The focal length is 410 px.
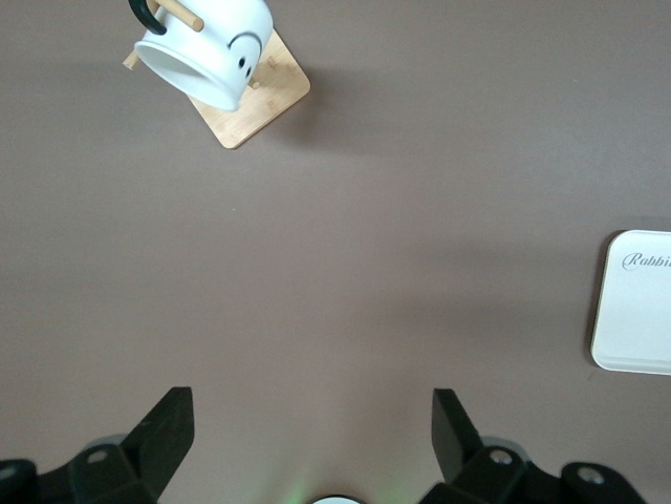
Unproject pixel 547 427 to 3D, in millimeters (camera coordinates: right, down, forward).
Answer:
(343, 281, 661)

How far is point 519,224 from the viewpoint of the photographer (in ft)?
2.006

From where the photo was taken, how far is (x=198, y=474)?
71.4 centimetres

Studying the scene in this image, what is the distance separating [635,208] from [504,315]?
24.6 centimetres

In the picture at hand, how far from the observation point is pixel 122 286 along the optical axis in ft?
2.184

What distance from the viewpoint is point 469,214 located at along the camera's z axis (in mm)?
613

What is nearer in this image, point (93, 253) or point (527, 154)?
point (527, 154)

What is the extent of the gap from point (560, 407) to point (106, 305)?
0.766 metres

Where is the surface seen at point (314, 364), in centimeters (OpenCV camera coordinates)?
(-4.1, 17.8, 66.8)

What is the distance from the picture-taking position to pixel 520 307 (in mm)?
632

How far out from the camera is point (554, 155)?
0.592m

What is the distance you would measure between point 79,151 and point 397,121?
49.8cm

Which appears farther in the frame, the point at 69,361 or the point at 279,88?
the point at 69,361

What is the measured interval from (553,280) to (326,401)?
0.409m

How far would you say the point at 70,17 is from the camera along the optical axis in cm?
60.2

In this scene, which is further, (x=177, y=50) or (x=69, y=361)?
(x=69, y=361)

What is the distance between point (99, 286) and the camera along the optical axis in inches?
26.30
